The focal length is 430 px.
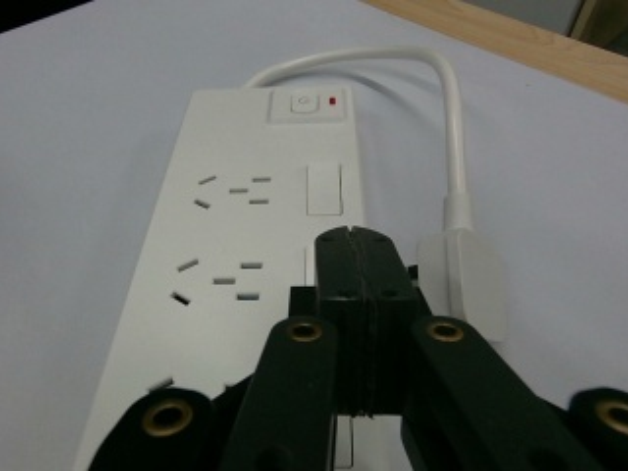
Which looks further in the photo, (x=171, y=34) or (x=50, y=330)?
(x=171, y=34)

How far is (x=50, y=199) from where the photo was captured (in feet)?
0.708

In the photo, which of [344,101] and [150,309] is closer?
[150,309]

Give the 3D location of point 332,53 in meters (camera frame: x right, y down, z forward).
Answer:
(0.012, -0.112, 0.263)

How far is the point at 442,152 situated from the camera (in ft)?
0.735

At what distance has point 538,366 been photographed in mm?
152

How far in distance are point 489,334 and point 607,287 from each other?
69 mm

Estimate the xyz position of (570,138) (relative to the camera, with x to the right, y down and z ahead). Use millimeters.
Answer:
(136, -52, 225)

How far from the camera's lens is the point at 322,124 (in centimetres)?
20.2

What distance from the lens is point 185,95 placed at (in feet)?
0.878

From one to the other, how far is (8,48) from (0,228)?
0.196m

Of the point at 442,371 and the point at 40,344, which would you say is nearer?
the point at 442,371

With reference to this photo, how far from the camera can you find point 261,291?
5.78 inches

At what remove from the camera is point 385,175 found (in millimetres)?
215

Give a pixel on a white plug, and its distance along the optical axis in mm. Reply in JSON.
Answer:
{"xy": [466, 281], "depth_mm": 134}

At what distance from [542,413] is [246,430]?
3.6 cm

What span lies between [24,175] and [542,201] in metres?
0.265

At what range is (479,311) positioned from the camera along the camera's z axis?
0.447 feet
